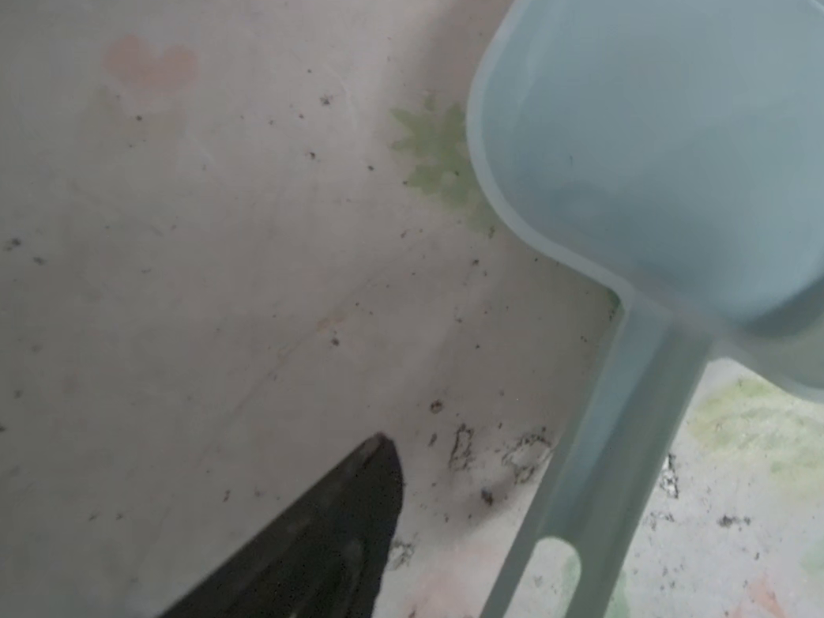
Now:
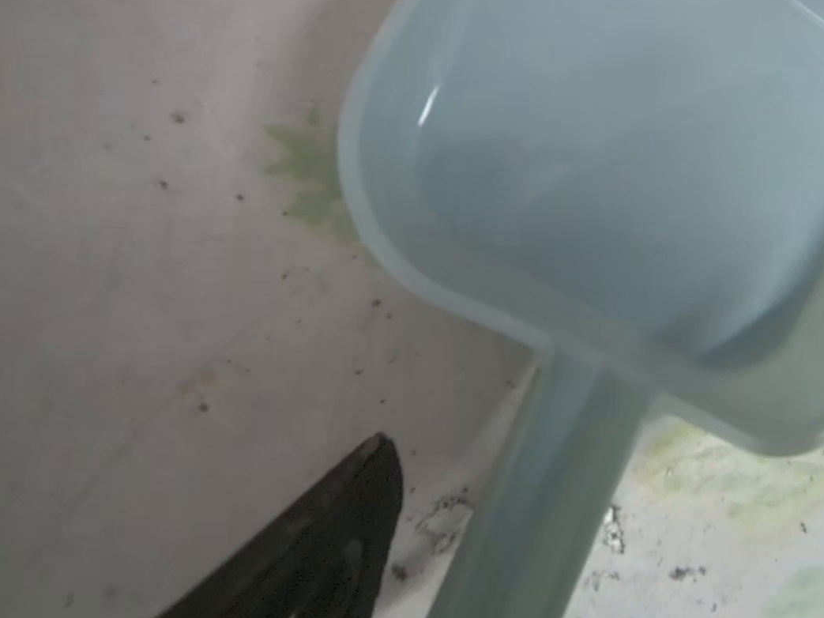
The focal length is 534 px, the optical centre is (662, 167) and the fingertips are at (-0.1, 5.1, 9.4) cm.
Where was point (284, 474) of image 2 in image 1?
[396, 403]
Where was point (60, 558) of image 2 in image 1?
[220, 461]
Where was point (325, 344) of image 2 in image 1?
[433, 295]
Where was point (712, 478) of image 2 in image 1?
[756, 436]
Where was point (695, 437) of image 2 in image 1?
[742, 398]
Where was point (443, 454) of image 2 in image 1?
[527, 395]
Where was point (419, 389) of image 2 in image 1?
[508, 337]
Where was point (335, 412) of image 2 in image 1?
[439, 353]
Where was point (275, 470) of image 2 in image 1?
[389, 399]
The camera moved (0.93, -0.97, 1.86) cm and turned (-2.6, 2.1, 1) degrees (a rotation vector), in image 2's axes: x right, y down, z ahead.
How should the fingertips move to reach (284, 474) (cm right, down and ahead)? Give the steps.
Match in image 1: (396, 403)
Lens distortion: small
Corrected for the turn = (396, 403) rotated by (2.6, -2.1, -1) degrees = (380, 383)
Parallax in x = 380 − 284 = 96 px
Pixels from centre = 380 − 662 = -282 px
Depth = (focal length × move right − pixels from centre × move ahead) / parallax = (534 × 0.93 − (-282) × 1.86) / 96 = (496.62 − (-524.52)) / 96 = 1021.14 / 96 = 10.6 cm
Right of the camera ≈ -7.5 cm
Down from the camera ≈ 5.7 cm
Offset = (right, down, depth) − fingertips = (-7.5, 5.7, 10.6) − (-0.1, 5.1, 9.4) = (-7.4, 0.6, 1.2) cm
Is that point where the fingertips would close? no
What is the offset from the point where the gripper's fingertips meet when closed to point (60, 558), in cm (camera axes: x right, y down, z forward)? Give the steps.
Match in image 1: (220, 461)
Lens distortion: small
Corrected for the turn = (220, 461) rotated by (2.6, -2.1, -1) degrees = (202, 447)
Parallax in x = 202 − 60 = 142 px
Pixels from centre = 202 − 662 = -460 px
Depth = (focal length × move right − pixels from centre × move ahead) / parallax = (534 × 0.93 − (-460) × 1.86) / 142 = (496.62 − (-855.6)) / 142 = 1352.22 / 142 = 9.5 cm
Right of the camera ≈ -10.7 cm
Down from the camera ≈ 6.6 cm
Offset = (right, down, depth) − fingertips = (-10.7, 6.6, 9.5) − (-0.1, 5.1, 9.4) = (-10.6, 1.5, 0.1) cm
Is that point where the fingertips would close? no
